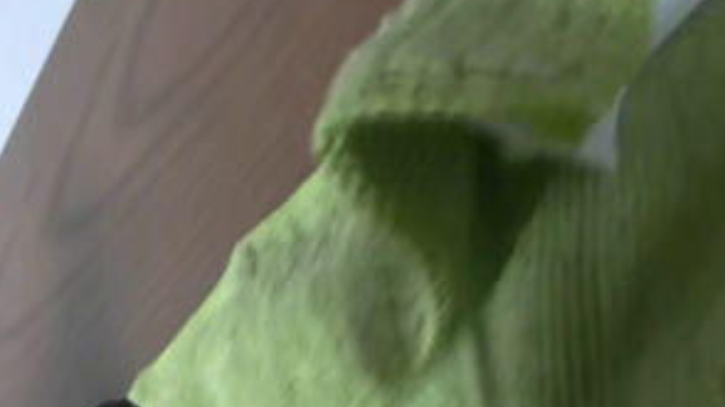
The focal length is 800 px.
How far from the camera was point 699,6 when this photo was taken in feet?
0.317

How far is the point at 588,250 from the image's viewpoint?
0.106 meters

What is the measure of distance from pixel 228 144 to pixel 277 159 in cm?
3.1

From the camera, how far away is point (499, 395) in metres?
0.115

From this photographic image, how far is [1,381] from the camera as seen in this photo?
0.416 m

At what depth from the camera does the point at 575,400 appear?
103 mm

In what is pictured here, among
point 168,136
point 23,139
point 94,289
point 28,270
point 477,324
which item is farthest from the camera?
point 23,139

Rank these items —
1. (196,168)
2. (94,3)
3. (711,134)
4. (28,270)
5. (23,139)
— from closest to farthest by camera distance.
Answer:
1. (711,134)
2. (196,168)
3. (94,3)
4. (28,270)
5. (23,139)

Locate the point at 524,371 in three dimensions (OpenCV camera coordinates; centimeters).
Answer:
(2.3, 2.3, 11.1)

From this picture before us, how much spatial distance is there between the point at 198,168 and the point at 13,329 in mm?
213

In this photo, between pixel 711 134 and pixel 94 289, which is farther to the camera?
pixel 94 289

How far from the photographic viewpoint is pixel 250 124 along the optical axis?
226 mm

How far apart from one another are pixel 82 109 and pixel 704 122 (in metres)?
0.316

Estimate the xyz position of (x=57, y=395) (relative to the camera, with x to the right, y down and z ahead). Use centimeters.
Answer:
(-12.0, 7.7, 33.7)

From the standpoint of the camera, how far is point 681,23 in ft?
0.323

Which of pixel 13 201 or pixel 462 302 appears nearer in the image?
pixel 462 302

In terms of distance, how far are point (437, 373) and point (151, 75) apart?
0.201 m

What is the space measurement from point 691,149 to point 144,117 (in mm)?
235

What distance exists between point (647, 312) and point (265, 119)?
5.56 inches

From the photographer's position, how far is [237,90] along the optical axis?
0.769ft

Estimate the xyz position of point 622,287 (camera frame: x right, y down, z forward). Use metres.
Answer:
(0.034, 0.011, 0.101)

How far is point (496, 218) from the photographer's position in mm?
119

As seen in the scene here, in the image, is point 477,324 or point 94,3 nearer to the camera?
point 477,324
